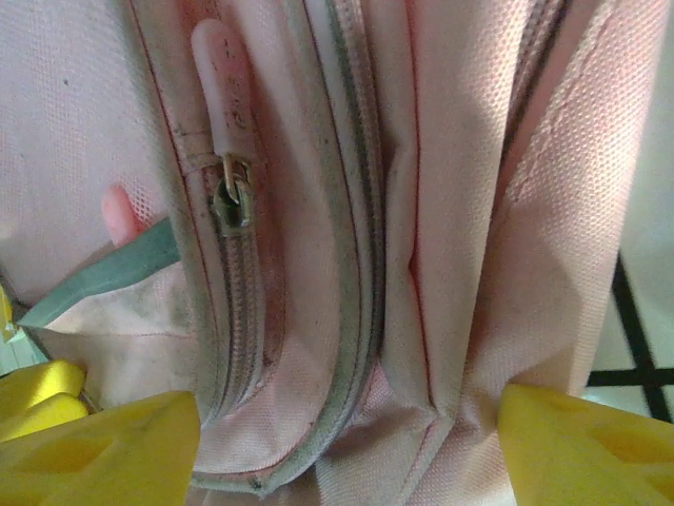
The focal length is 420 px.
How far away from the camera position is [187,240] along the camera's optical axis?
0.323ft

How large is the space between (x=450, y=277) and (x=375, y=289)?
0.020m

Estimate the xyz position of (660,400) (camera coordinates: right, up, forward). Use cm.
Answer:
(7.0, -3.1, 8.9)

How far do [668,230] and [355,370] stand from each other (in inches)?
3.02

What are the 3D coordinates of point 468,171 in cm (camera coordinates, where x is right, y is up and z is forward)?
(2.6, 1.7, 8.3)

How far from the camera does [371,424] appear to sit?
0.120 m

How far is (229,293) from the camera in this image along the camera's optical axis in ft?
0.350

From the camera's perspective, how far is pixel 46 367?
0.201m

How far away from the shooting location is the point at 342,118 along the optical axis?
9.0 centimetres

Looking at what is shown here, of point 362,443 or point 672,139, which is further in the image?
point 362,443

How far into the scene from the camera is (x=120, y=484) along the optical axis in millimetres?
64

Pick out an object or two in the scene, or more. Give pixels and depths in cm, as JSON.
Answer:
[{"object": "zip slider", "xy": [233, 201], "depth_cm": 9.9}]

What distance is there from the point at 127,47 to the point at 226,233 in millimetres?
45

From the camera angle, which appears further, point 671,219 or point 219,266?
point 219,266

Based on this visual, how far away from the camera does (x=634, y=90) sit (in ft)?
0.251

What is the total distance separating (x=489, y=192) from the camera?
0.084 metres

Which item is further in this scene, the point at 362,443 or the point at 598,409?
the point at 362,443
